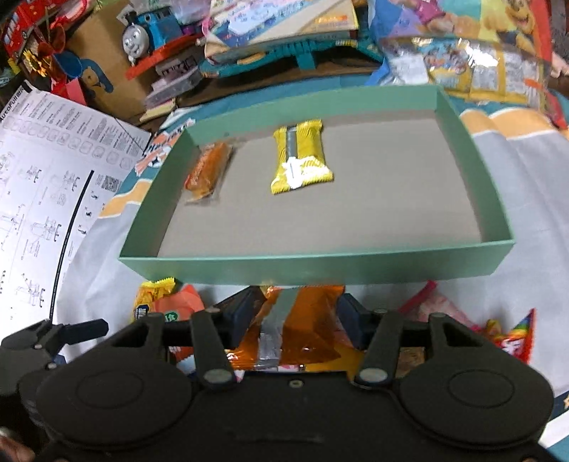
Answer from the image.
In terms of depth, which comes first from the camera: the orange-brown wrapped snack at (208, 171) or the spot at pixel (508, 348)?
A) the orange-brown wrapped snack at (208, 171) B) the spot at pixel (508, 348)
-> B)
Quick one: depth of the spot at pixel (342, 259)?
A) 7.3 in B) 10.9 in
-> A)
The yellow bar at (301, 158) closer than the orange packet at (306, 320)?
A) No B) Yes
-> A)
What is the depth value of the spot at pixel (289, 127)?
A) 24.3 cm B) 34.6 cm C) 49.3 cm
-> B)
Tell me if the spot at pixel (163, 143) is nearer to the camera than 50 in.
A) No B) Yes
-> B)
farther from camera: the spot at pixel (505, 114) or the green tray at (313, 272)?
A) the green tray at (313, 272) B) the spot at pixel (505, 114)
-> B)
